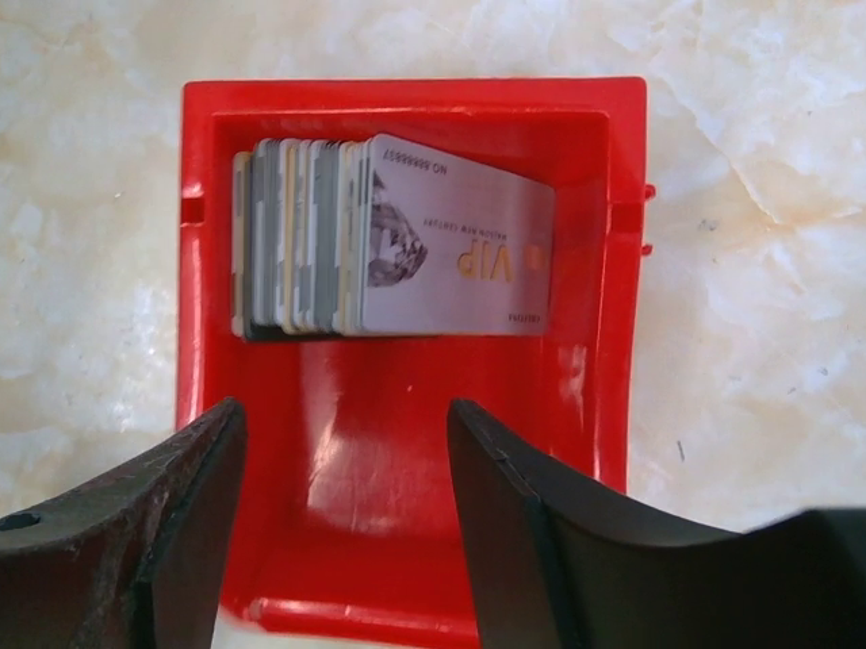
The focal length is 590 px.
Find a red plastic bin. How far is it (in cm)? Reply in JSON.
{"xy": [345, 553], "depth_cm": 22.2}
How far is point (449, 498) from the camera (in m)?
0.228
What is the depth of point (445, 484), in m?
0.227
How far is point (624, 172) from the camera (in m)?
0.144
